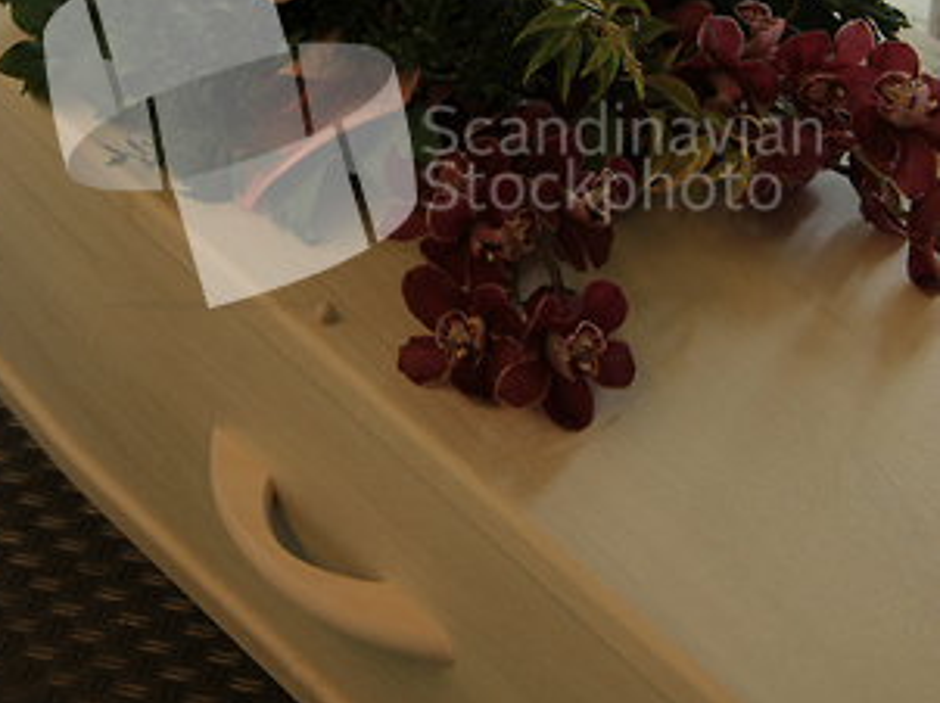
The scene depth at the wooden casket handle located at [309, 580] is 152 centimeters.
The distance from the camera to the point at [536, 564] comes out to 136 centimeters.
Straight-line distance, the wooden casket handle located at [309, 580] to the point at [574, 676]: 22 centimeters.
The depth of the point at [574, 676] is 138 centimeters.
